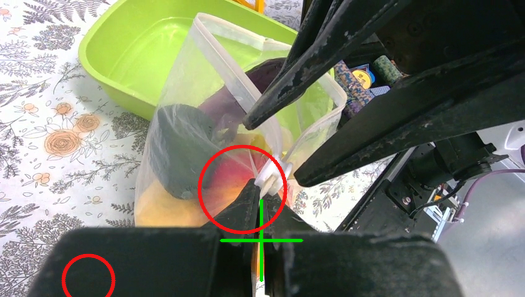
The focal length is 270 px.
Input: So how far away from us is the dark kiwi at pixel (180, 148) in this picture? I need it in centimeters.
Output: 17.4 centimeters.
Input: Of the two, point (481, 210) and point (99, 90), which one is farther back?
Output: Point (481, 210).
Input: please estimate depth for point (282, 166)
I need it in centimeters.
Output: 11.7 centimeters.
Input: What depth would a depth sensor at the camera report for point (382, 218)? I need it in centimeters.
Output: 44.4 centimeters.
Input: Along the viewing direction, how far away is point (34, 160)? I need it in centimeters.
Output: 32.4 centimeters.
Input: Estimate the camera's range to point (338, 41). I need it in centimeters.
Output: 7.9 centimeters.
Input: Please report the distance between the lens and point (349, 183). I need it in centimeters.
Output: 46.2 centimeters.
